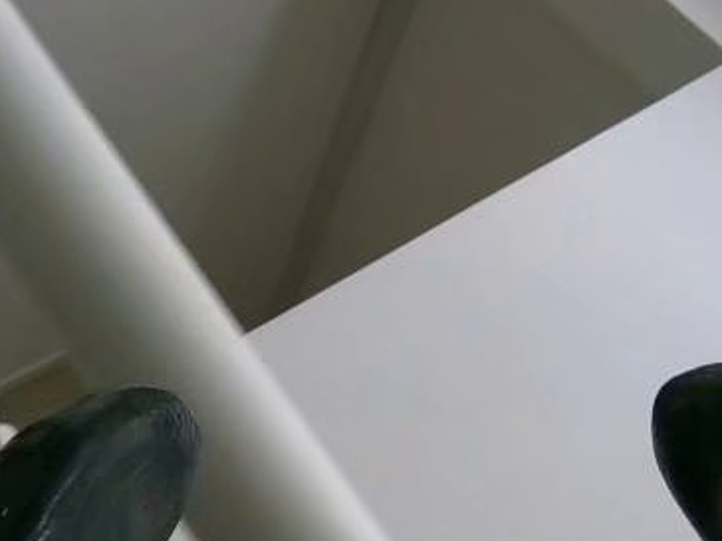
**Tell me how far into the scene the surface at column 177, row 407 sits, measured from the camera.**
about 10 centimetres

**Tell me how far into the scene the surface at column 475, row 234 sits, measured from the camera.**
about 85 centimetres

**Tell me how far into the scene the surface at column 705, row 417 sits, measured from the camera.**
about 9 centimetres

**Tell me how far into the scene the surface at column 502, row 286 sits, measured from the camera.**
about 82 centimetres

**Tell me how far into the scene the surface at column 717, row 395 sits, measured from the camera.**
about 8 centimetres

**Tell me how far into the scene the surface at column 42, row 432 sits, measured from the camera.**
about 8 centimetres

